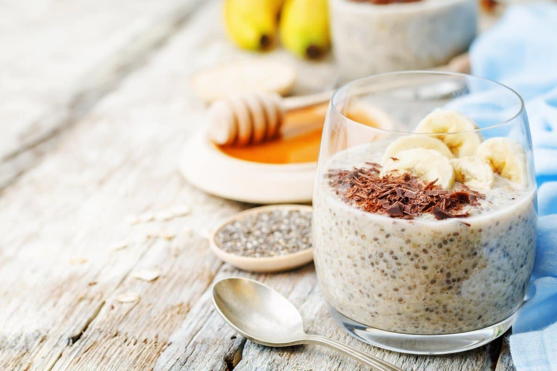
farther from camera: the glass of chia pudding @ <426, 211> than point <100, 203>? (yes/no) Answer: No.
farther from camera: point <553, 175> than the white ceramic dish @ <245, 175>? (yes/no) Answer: No.
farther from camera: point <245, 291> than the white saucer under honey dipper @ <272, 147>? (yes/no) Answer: No.
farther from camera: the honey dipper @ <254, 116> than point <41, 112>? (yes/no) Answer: No.
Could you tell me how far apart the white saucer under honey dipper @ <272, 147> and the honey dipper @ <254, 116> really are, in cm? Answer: 2.1
